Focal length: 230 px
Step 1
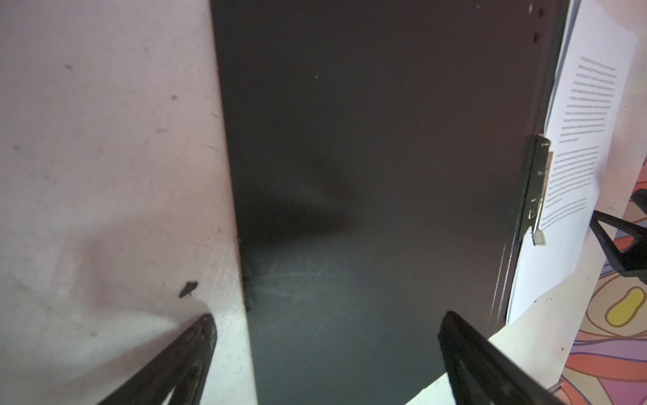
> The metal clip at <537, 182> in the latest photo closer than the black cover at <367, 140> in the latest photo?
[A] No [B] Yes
[A]
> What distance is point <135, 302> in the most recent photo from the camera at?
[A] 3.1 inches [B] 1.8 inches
[A]
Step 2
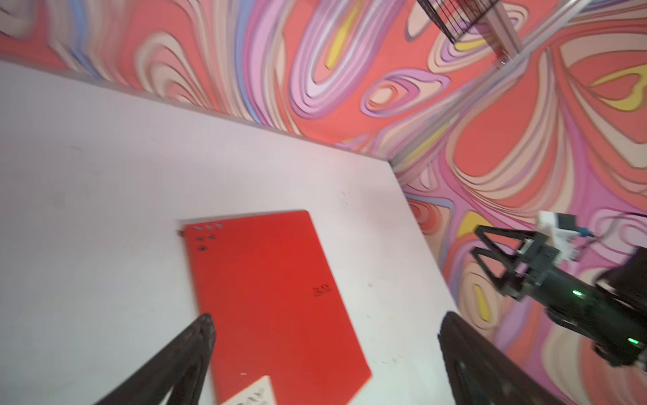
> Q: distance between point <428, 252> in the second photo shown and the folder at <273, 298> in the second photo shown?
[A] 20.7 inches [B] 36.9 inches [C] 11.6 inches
[A]
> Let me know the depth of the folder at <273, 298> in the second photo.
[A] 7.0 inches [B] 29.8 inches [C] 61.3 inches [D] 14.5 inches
[D]
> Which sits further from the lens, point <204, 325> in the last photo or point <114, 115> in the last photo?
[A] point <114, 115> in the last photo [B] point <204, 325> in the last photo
[A]
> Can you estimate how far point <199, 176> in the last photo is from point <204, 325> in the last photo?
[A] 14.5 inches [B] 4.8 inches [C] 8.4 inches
[A]
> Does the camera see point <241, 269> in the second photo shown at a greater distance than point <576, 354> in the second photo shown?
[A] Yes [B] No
[B]
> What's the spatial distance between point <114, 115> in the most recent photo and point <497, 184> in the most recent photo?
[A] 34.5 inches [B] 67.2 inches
[A]
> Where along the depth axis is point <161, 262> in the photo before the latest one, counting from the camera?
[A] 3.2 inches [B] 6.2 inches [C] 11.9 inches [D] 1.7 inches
[A]
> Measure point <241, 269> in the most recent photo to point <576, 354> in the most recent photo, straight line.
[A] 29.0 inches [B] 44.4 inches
[A]
